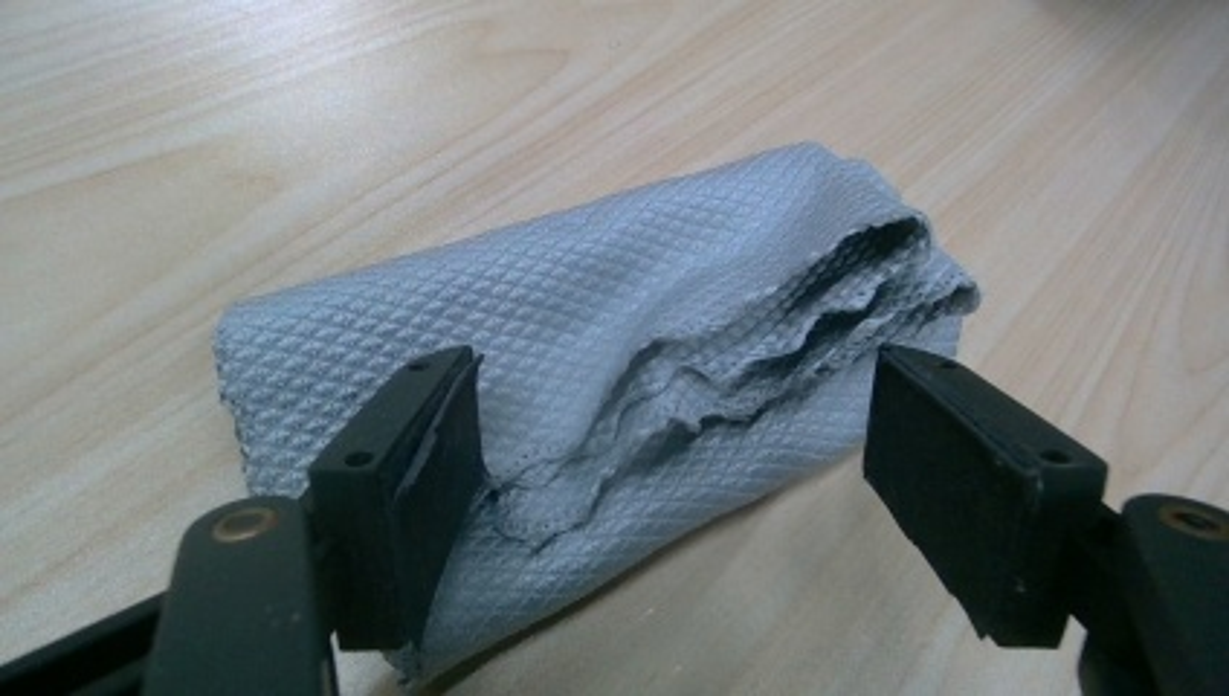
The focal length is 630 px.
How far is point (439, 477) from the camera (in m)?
0.075
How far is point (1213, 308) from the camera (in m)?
0.165
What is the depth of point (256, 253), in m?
0.127
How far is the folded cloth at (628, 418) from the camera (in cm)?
11.6
